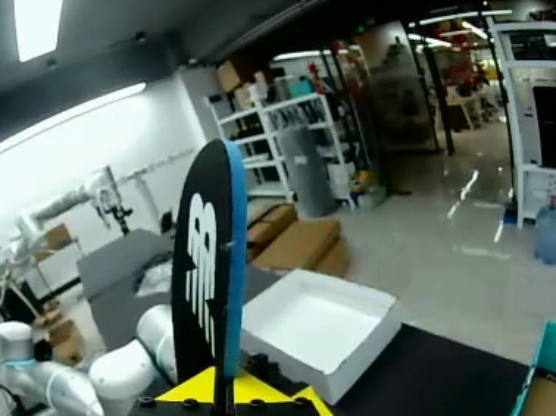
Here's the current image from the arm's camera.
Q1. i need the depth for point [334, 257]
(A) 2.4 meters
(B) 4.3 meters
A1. A

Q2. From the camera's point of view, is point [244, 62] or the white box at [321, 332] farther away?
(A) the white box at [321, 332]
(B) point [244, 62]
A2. B

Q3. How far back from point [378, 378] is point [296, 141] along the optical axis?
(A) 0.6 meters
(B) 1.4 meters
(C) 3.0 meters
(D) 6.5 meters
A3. C

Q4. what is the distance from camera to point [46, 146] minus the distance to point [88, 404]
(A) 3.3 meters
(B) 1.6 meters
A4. A

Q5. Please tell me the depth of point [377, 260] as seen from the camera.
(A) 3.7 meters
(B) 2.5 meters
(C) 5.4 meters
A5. B

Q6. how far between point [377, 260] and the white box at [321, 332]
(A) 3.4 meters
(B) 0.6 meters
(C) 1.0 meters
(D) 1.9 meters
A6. D

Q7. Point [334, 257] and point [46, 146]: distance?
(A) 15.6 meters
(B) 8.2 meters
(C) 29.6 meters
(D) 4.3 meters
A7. D

